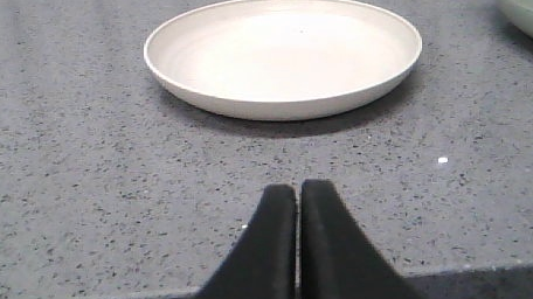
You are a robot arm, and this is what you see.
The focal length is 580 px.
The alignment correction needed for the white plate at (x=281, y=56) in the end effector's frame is 0.6 centimeters to the left and 7.5 centimeters down.
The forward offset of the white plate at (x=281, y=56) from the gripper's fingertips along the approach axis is 31.3 centimeters.
